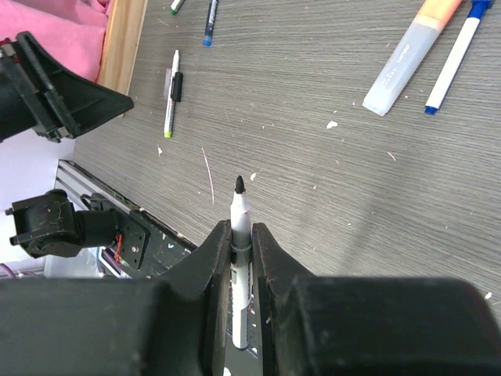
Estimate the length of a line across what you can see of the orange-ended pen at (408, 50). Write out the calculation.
Actual size ≈ 2.2 cm
Edges: (398, 44), (422, 59)
Size in pixels = √((422 − 398)² + (59 − 44)²) = 28 px
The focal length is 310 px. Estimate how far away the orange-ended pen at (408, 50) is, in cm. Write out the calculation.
Distance from the camera = focal length × actual size ÷ size in pixels = 310 × 2.2 ÷ 28 = 24.4 cm
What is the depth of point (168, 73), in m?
0.455
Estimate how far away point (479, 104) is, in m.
0.224
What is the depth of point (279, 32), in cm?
34.1
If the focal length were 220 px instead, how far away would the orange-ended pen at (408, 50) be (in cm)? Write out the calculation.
Distance from the camera = focal length × actual size ÷ size in pixels = 220 × 2.2 ÷ 28 = 17.3 cm
